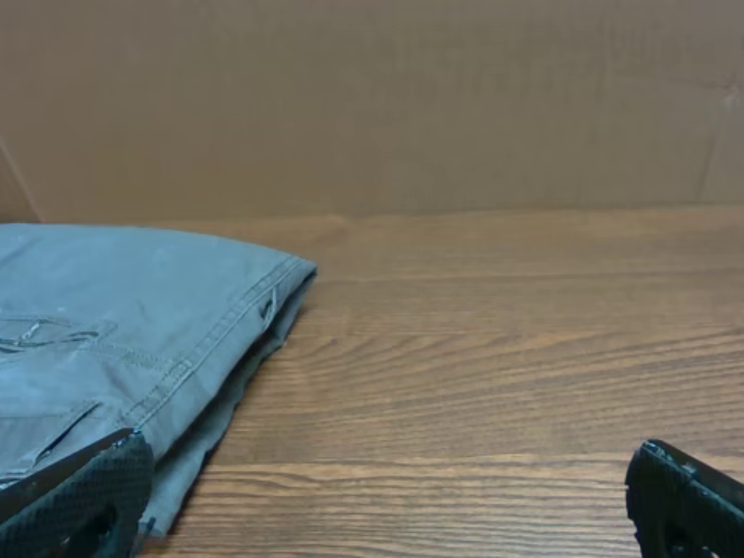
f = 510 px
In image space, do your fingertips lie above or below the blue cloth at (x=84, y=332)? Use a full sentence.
The fingertips appear below the blue cloth at (x=84, y=332) in the picture.
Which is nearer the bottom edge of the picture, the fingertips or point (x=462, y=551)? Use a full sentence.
Point (x=462, y=551) is nearer the bottom of the picture than the fingertips.
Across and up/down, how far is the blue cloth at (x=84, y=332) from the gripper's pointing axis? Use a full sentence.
To center the blue cloth at (x=84, y=332) on the tool axis, the gripper moves 0.19 m left and 0.09 m down.
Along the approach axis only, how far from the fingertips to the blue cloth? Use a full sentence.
The axial distance from the jaws to the blue cloth is 0.19 m.
